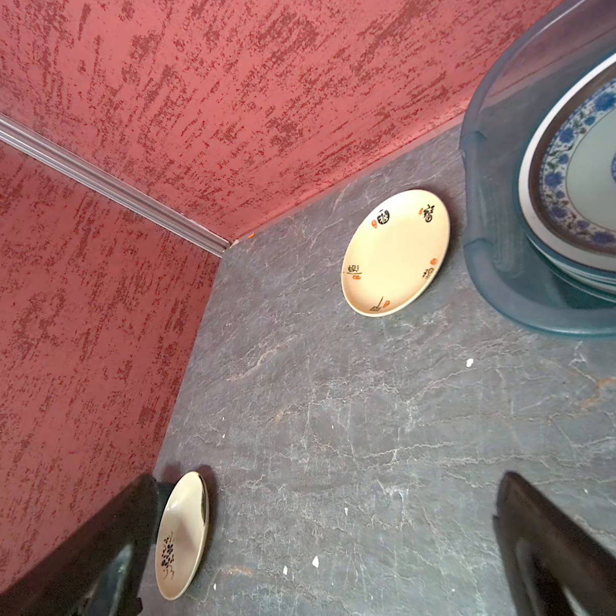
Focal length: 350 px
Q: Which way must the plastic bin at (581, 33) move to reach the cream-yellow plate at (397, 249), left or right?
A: left
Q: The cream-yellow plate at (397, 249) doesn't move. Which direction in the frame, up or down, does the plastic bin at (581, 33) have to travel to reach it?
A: down
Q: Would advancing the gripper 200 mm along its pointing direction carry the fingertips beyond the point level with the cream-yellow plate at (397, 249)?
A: no
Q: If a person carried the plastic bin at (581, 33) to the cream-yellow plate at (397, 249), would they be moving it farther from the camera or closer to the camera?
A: farther
